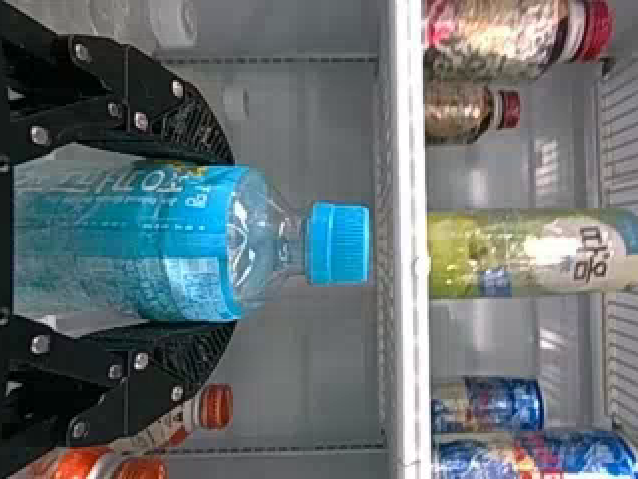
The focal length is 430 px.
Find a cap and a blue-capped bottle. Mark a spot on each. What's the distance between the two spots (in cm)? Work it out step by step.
Cap: at (337, 244), depth ≈ 16.6 cm
Blue-capped bottle: at (134, 240), depth ≈ 14.3 cm
Difference in the image plane ≈ 6.6 cm
Depth difference = 16.6 - 14.3 = 2.3 cm
Total distance = sqrt(difference in the image plane^2 + depth difference^2) = sqrt(6.6^2 + 2.3^2) = 7.0 cm
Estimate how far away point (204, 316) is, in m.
0.16
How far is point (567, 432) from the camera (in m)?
0.27
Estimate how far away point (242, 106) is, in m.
0.39
